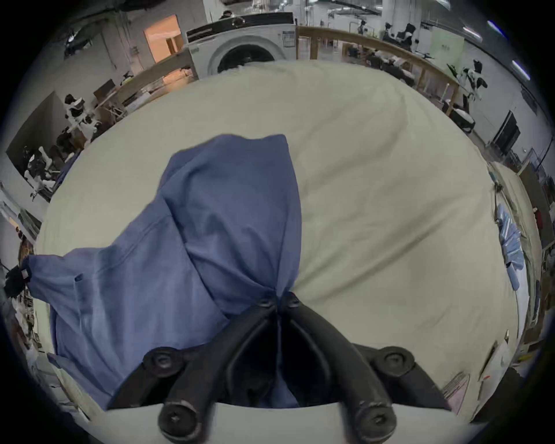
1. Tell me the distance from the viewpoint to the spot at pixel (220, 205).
Estimated at 130 mm.
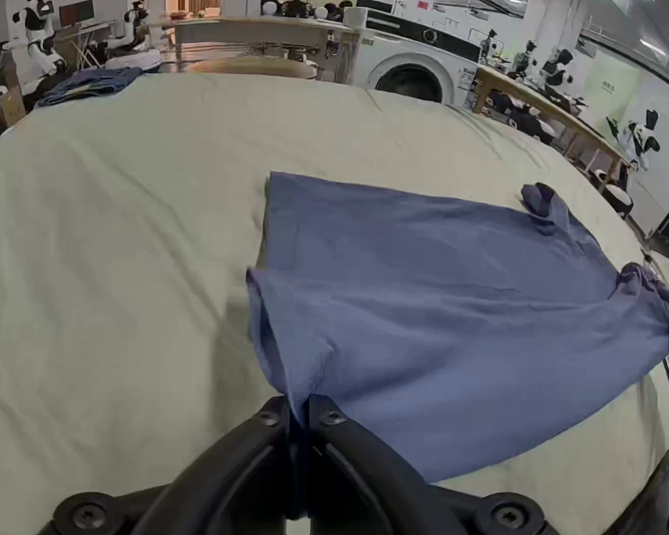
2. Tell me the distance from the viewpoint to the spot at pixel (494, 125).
Estimated at 858 mm.
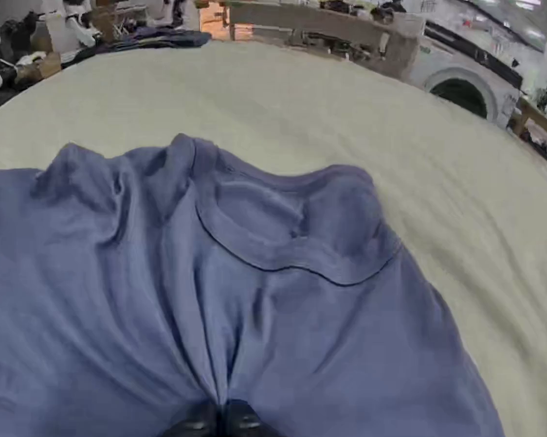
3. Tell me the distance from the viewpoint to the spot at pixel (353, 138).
Estimated at 306 mm.
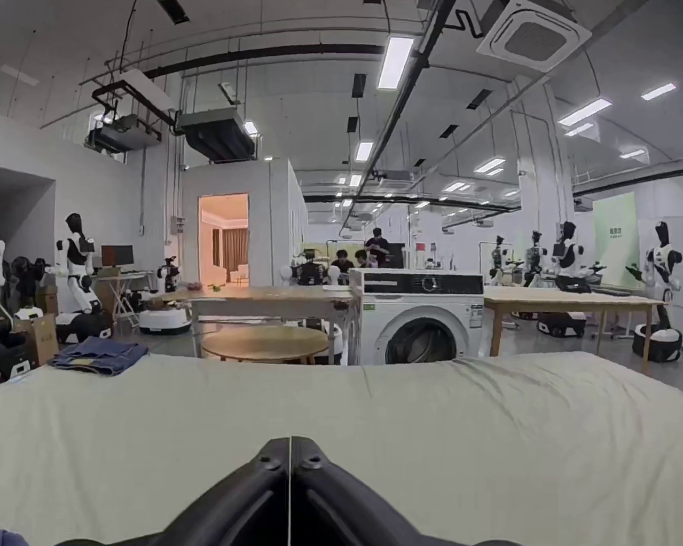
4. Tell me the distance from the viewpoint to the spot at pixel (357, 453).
Estimated at 436 mm.
